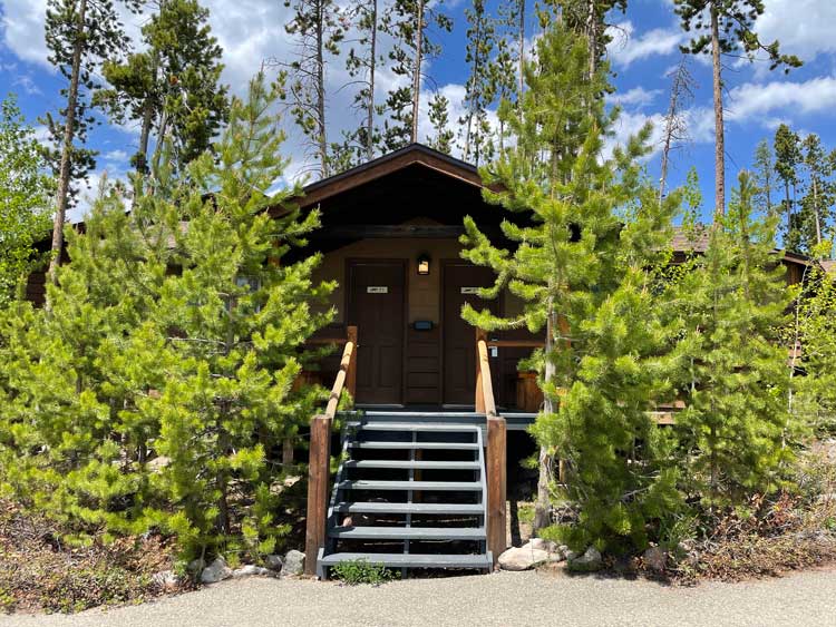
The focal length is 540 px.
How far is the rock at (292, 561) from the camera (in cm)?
477.0
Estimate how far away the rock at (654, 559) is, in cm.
461.7
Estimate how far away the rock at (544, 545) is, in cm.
493.0
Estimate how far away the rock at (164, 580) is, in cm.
449.6
